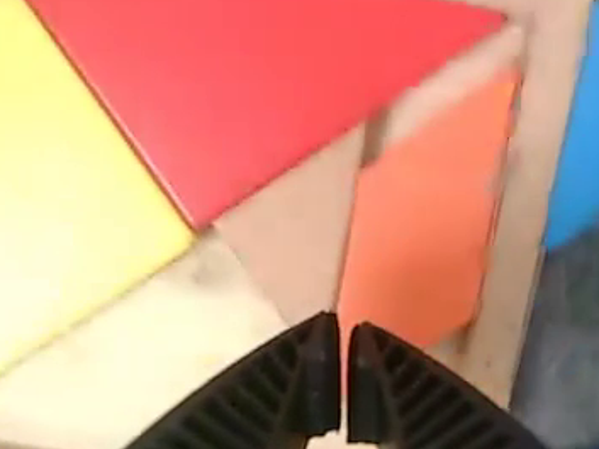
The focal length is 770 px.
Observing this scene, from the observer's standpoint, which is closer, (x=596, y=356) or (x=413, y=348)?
(x=413, y=348)

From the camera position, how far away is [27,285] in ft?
0.490

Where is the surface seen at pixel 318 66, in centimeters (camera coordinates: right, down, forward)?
(0.3, -2.8, 13.8)

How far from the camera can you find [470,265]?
14.1 centimetres

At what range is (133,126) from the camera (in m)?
0.143

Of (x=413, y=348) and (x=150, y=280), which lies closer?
(x=413, y=348)

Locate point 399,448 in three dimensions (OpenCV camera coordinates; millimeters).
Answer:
(13, 28, 97)

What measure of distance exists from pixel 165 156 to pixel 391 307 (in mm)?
50

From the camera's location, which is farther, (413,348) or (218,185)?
(218,185)

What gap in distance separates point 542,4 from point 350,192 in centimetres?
4.8

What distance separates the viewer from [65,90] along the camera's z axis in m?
0.144

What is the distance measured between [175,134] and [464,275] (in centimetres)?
5.9

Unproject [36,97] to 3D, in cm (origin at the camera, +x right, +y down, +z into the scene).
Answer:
(-4.7, -2.3, 14.5)

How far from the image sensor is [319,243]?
14.3cm

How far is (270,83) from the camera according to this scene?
14.0 centimetres

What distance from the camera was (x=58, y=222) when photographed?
0.483 ft

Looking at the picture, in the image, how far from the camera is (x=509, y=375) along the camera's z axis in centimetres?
14.4

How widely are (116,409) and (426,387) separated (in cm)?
7.2

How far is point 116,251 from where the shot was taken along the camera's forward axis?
147 millimetres

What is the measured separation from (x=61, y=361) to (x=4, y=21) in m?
0.063

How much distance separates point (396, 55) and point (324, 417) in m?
0.065
